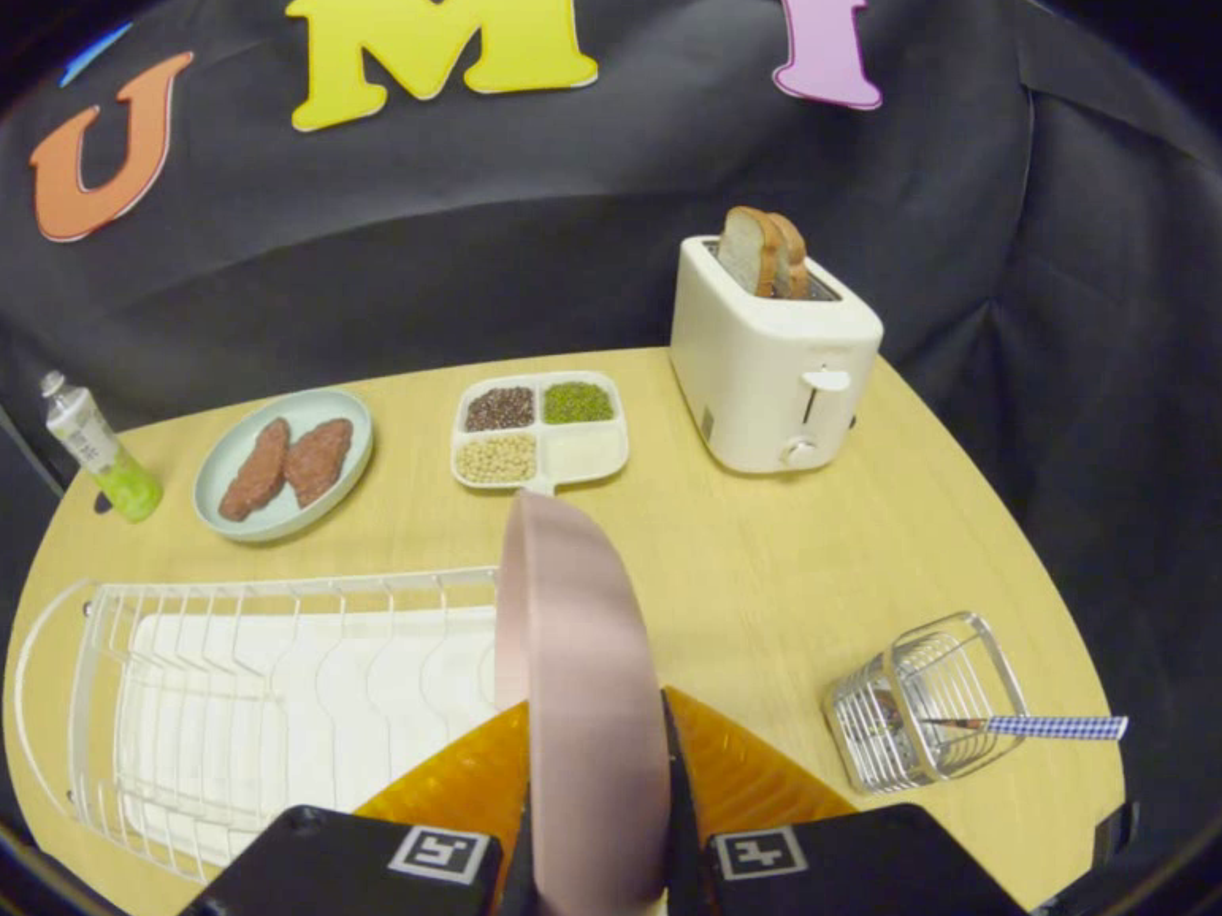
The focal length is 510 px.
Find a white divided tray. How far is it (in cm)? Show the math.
Pixel: (539, 433)
Opposite edges: (454, 431), (626, 431)
Size in pixels = 626 - 454 = 172 px
Real size ≈ 17.0 cm
Distance = focal length · real size / size in pixels = 510 · 17.0 / 172 = 50.4 cm
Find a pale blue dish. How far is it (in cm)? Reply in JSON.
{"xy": [284, 463], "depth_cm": 44.5}
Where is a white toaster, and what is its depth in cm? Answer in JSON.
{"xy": [775, 352], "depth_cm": 32.7}
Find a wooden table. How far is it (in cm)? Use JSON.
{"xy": [756, 582], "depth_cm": 36.1}
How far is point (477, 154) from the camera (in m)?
0.42
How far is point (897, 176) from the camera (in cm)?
47.9
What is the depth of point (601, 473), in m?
0.43
